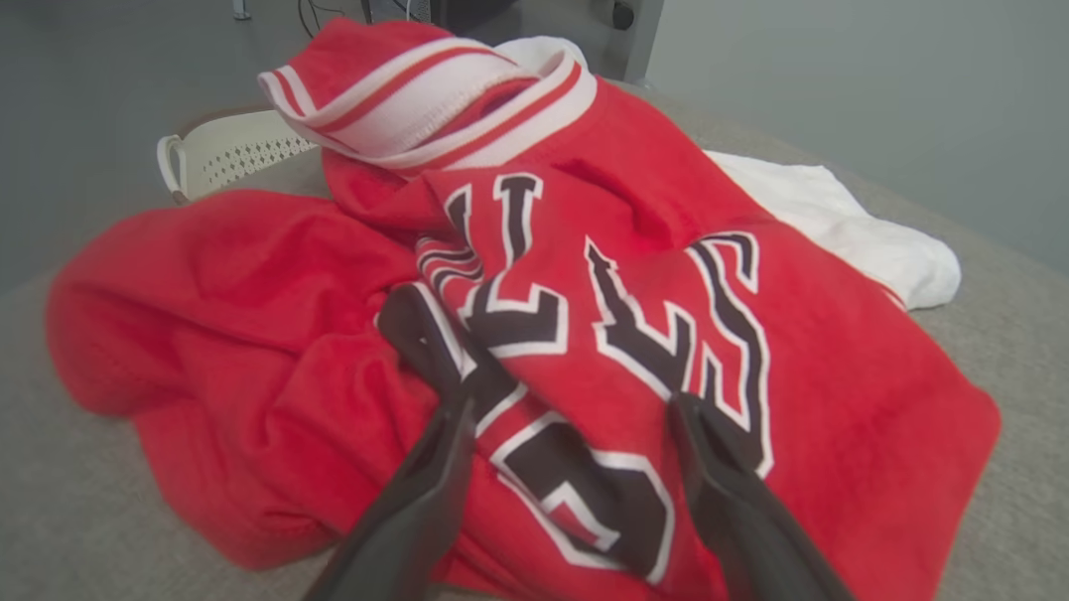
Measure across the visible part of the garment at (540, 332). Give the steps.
True span ≈ 24.5 cm
Opposite edges: (96, 238), (999, 429)
Span in the image = sqrt((999 - 96)^2 + (429 - 238)^2) = 923 px
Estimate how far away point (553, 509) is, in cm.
9.2
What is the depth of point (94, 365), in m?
0.117
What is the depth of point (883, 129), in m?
0.499
